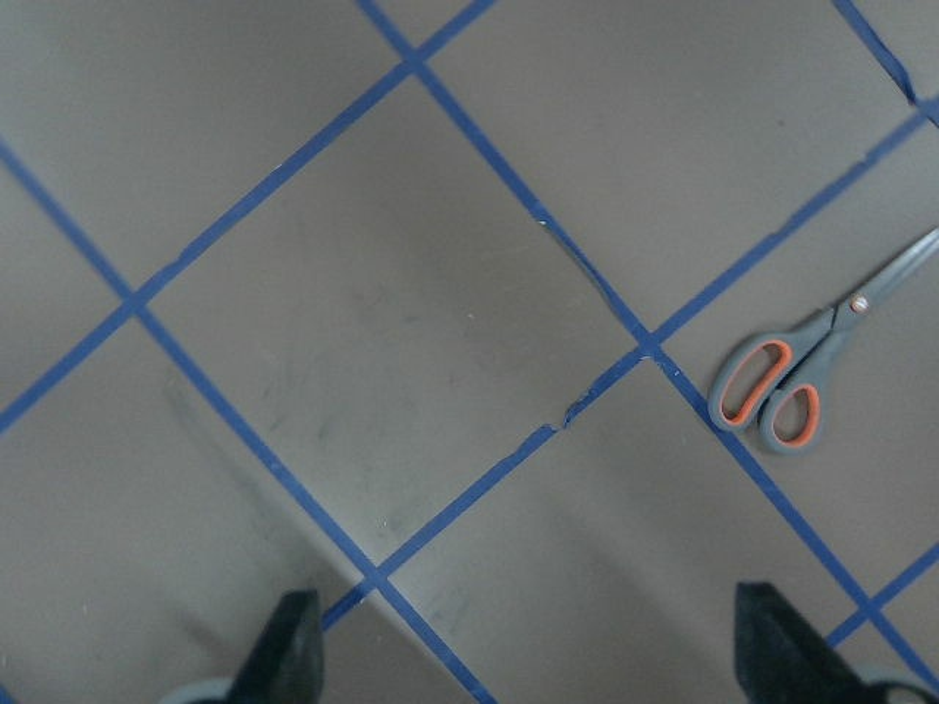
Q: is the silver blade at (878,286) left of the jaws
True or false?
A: False
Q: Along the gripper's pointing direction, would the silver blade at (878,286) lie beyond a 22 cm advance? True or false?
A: True
